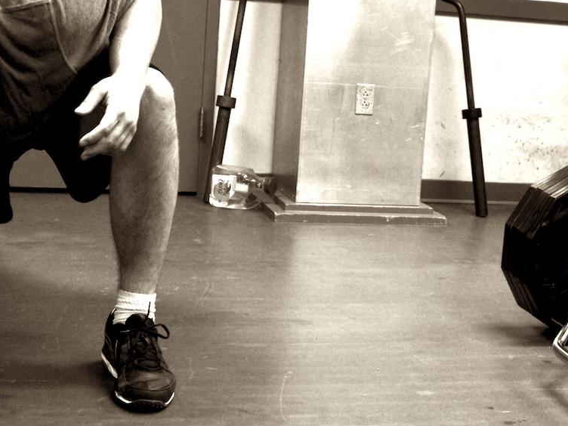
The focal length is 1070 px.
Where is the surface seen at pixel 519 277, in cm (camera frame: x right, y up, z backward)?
(51, -14, -228)

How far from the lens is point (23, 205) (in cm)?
374

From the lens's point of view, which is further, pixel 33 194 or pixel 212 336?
pixel 33 194

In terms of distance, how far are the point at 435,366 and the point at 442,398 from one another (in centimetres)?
19

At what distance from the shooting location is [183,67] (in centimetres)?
408

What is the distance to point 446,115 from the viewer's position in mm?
4382

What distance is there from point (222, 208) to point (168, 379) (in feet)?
6.76

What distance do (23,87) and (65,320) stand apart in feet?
2.32

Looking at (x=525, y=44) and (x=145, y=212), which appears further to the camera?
(x=525, y=44)

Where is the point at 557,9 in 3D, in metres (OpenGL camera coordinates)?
(1.13, 0.84, -4.37)

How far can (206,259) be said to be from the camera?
3.01 m

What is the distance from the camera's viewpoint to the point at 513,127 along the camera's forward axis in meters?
4.46

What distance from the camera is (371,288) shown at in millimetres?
2787

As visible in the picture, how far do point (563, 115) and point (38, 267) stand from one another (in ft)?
8.42

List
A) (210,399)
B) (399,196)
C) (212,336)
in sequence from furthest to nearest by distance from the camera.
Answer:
(399,196) → (212,336) → (210,399)

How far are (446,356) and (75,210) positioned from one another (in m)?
1.85

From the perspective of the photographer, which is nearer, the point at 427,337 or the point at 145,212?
the point at 145,212

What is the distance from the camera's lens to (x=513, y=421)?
1.86 meters

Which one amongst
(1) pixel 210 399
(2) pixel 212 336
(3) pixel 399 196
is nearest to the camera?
(1) pixel 210 399

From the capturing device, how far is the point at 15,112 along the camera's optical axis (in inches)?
70.0

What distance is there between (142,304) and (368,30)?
6.78ft

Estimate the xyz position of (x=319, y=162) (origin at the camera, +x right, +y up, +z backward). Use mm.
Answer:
(128, 184, -3856)

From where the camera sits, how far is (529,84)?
4.44 m
